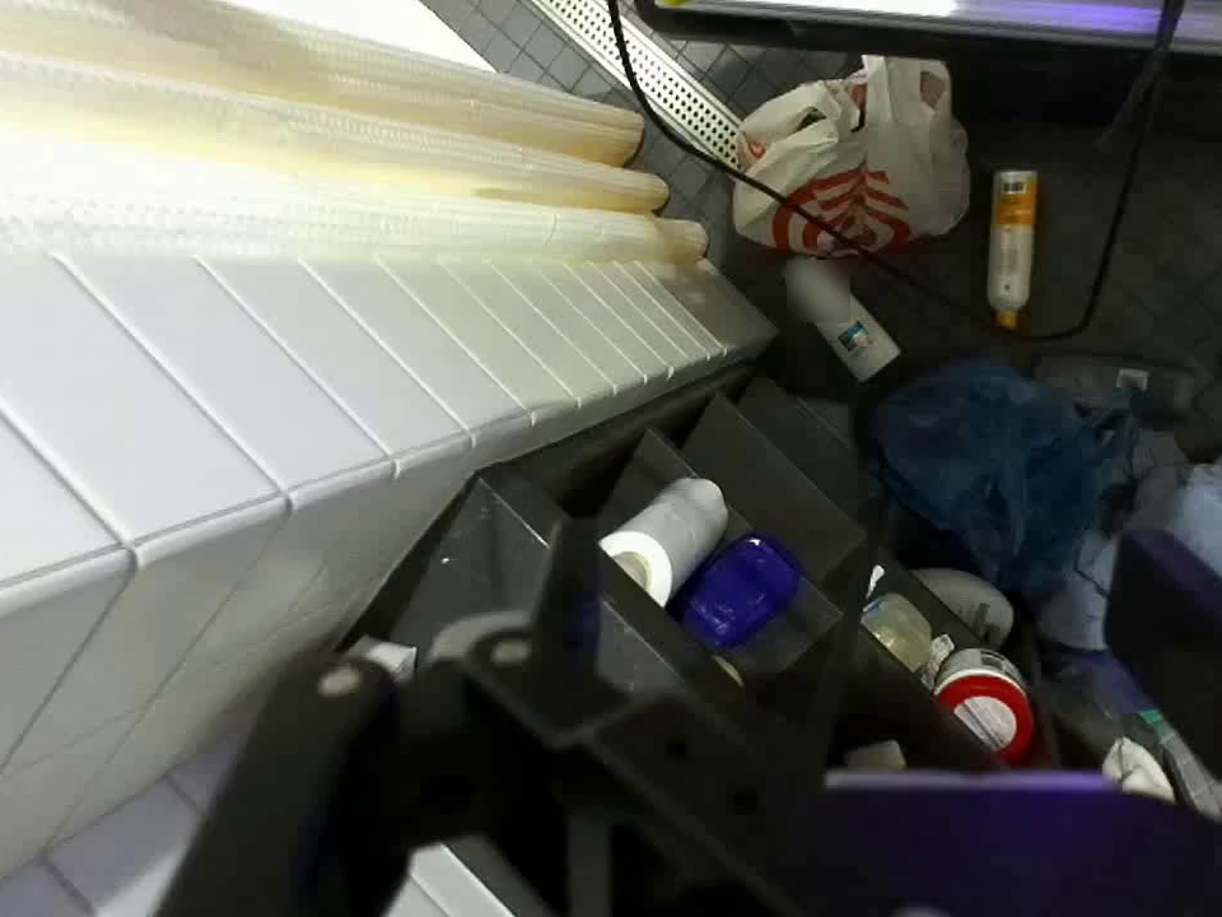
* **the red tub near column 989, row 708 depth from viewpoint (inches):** 37.5
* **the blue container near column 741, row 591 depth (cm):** 82.0
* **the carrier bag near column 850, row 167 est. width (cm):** 26.7
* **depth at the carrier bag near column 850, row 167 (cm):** 113.2
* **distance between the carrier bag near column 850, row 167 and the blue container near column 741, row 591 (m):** 0.584
